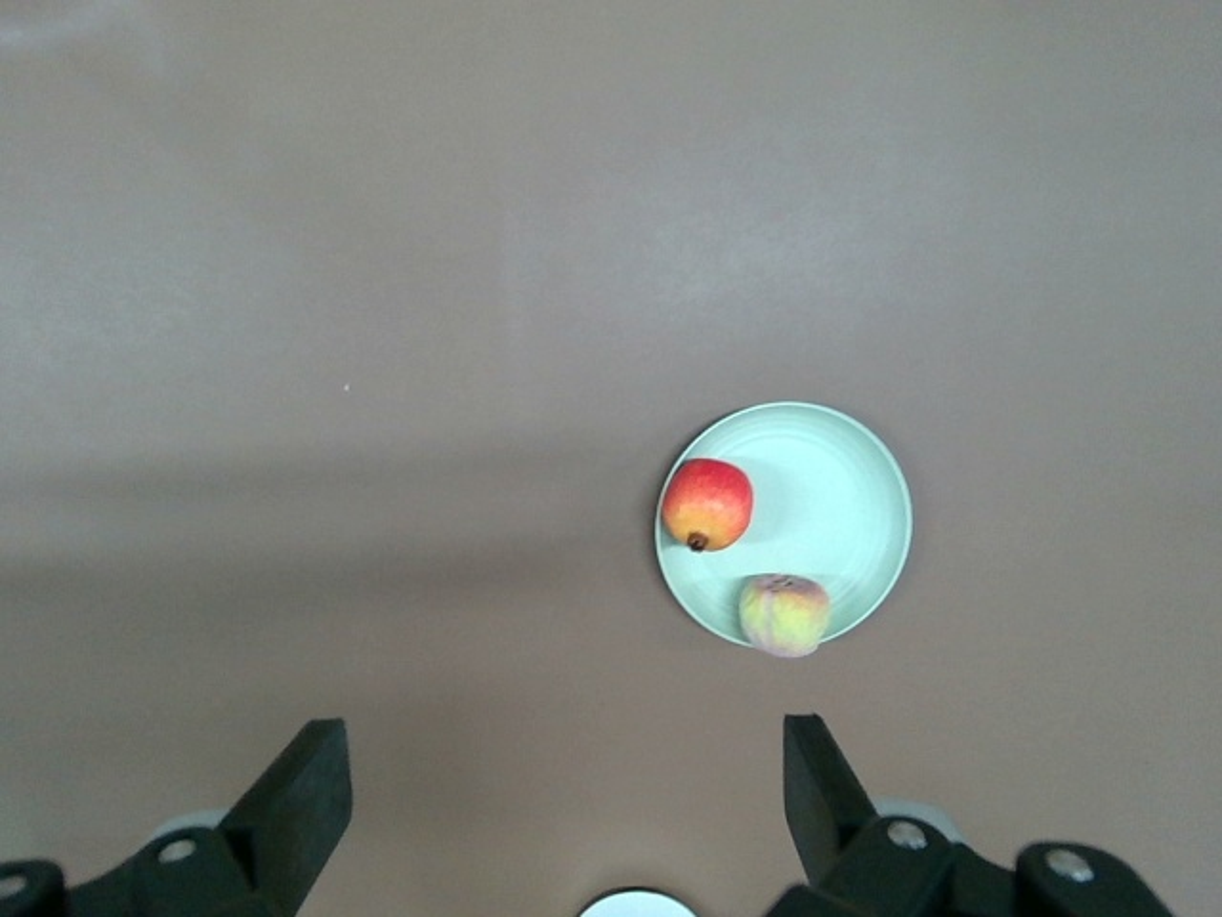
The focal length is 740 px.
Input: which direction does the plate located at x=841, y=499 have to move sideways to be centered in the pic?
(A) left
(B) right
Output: A
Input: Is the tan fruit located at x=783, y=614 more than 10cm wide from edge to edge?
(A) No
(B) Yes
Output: A
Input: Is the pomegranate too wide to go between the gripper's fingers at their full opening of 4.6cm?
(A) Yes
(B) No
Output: A
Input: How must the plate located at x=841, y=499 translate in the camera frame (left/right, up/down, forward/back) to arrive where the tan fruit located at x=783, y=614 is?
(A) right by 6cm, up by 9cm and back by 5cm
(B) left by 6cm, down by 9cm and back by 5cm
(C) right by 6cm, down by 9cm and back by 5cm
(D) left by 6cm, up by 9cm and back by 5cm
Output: B
